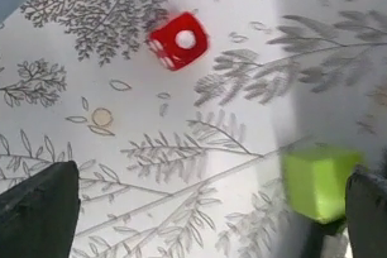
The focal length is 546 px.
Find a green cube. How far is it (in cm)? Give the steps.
Pixel: (318, 180)
Opposite edges: (322, 147), (322, 223)
Size in the image = 223 − 147 = 76 px
Real size ≈ 3.1 cm
Depth = focal length × real size / size in the image = 546 × 3.1 / 76 = 22.3 cm
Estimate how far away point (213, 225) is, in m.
0.229
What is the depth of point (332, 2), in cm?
24.5
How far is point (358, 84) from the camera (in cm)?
25.2
